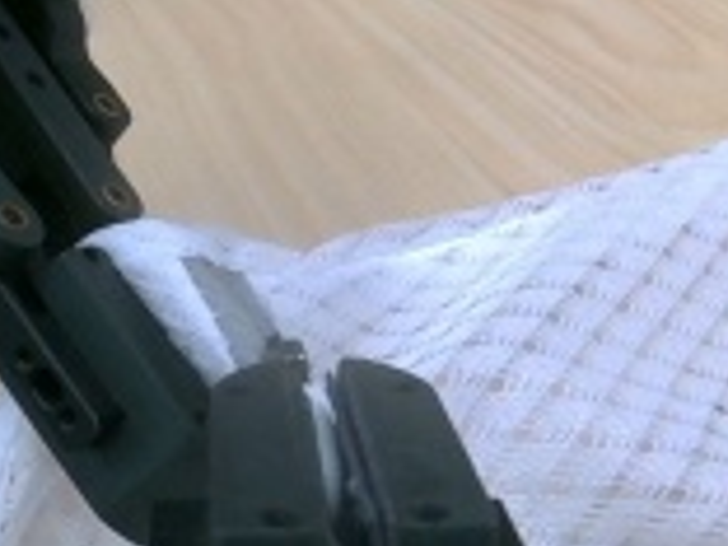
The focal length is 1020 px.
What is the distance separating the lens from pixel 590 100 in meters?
0.279

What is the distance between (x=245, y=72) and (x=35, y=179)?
18.6cm

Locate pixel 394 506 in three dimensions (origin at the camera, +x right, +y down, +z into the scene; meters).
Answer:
(0.002, 0.018, 0.078)

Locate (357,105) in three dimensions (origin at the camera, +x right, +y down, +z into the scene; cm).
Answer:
(-0.3, -4.8, 30.5)

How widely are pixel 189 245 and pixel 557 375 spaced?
7.1cm

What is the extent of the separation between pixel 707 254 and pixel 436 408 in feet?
0.382

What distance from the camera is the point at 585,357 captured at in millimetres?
184

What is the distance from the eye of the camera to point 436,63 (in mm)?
310

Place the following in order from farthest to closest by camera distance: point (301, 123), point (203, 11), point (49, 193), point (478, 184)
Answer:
point (203, 11) → point (301, 123) → point (478, 184) → point (49, 193)

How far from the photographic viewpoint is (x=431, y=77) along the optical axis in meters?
0.306

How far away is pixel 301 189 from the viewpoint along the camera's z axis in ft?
0.930

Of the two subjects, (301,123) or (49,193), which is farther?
(301,123)

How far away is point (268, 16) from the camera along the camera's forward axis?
35.6cm

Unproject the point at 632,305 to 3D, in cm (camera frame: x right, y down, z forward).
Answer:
(4.7, 0.6, 19.0)

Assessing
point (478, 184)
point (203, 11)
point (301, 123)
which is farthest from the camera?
point (203, 11)

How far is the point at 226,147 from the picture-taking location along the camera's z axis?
307mm

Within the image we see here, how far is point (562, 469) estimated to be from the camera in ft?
0.572

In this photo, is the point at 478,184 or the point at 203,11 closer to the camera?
the point at 478,184

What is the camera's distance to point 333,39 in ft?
1.095

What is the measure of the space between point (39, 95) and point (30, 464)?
5.8 cm

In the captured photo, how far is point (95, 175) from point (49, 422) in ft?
0.148

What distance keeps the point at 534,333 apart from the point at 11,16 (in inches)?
4.12
